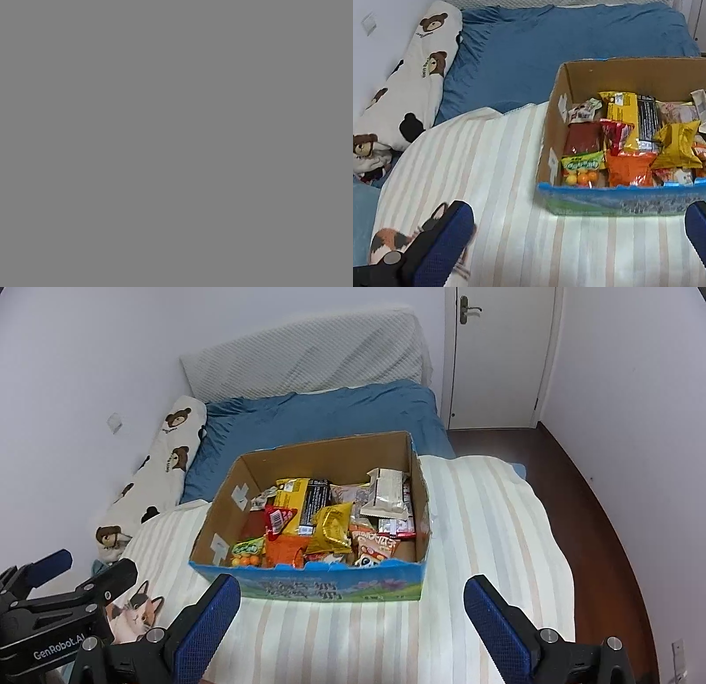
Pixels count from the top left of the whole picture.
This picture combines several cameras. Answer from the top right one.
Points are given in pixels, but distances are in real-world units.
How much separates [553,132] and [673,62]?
0.243 metres

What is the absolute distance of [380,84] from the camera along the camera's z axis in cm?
105.2

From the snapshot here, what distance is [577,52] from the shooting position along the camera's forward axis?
1.128 meters

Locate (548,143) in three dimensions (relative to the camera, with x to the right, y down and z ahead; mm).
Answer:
(28, 0, 380)

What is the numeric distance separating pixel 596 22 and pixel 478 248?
124.8 cm

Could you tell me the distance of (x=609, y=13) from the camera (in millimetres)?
1265

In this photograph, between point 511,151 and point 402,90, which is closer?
point 511,151

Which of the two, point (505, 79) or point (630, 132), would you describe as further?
point (505, 79)

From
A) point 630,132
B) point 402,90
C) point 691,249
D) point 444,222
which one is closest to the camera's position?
point 444,222

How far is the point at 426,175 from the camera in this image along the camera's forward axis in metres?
0.473

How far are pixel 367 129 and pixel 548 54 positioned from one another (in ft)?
2.788

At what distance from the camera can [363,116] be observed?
89.4cm

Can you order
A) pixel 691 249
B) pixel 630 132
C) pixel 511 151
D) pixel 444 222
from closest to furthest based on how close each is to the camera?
pixel 444 222 → pixel 691 249 → pixel 630 132 → pixel 511 151

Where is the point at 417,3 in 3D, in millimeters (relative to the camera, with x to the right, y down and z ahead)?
(-675, -763, 1229)

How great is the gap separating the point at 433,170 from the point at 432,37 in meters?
0.982

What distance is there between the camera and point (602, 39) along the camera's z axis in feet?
3.760

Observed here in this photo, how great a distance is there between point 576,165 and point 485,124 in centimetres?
20.0

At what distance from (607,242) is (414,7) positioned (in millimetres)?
1455

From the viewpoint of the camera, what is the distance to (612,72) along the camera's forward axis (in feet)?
1.428

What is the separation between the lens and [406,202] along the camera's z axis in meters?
0.454

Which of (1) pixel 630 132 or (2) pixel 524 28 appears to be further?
(2) pixel 524 28

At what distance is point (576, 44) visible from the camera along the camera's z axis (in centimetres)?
115.8

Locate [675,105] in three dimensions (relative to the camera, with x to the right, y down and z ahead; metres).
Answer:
(0.253, -0.065, 0.399)
